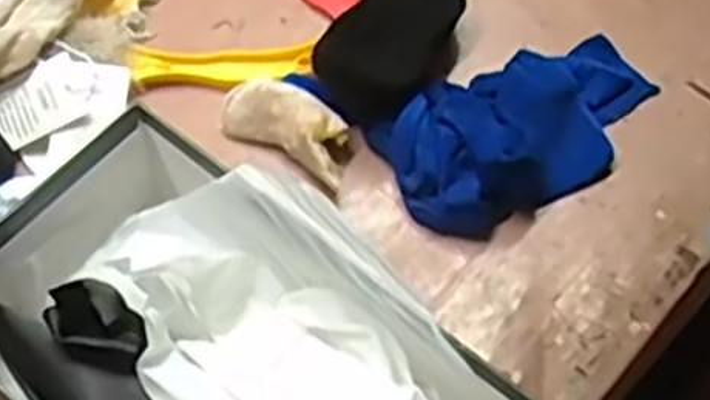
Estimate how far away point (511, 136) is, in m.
0.635
